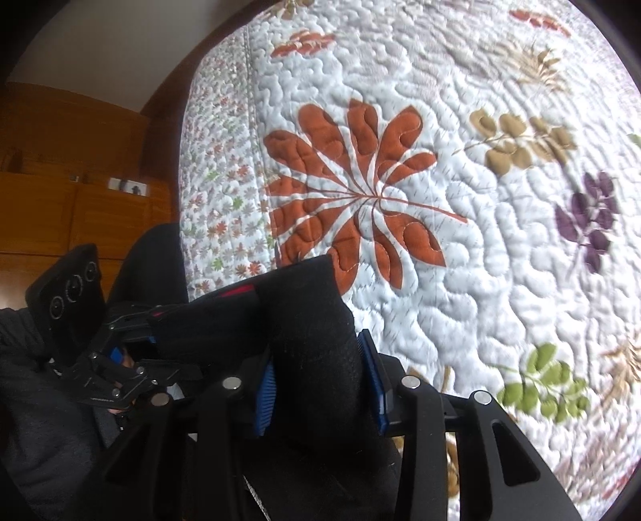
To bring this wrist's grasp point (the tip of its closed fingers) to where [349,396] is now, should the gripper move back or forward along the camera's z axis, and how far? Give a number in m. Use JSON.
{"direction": "back", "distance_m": 0.039}

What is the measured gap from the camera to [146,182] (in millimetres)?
1152

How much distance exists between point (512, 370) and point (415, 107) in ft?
0.68

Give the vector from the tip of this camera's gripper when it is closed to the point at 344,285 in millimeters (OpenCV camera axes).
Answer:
(17, -27, 46)

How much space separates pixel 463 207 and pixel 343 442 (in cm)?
15.2

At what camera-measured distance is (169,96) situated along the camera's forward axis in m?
1.41

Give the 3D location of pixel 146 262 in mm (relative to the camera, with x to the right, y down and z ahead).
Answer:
(-253, -15, 293)

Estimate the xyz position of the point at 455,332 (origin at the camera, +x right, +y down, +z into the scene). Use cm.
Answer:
(9.0, 3.9, 14.2)

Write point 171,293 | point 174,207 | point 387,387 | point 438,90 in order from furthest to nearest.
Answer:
point 174,207 > point 171,293 > point 438,90 > point 387,387

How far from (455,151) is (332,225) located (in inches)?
4.22

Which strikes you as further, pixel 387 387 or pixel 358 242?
pixel 358 242

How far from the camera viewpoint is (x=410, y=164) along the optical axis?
151 millimetres

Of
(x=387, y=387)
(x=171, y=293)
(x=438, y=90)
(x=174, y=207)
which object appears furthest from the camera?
(x=174, y=207)

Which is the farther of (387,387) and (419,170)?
(419,170)

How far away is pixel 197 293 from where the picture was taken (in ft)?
0.83

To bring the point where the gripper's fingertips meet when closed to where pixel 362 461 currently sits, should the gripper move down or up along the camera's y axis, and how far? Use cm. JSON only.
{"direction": "down", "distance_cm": 5.2}

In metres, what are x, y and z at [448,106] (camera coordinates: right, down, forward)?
(0.098, -0.127, 0.136)

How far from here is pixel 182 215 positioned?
270 mm

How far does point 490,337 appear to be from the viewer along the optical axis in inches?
5.19

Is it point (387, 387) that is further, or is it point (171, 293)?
point (171, 293)

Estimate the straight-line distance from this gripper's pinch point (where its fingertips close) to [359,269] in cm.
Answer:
6.3

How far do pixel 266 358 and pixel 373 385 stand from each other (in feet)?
0.14

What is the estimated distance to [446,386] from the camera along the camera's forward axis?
14.3 centimetres

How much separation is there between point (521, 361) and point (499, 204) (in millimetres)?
110

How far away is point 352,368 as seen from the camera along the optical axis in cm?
9.3

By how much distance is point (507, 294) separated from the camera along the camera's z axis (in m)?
0.13
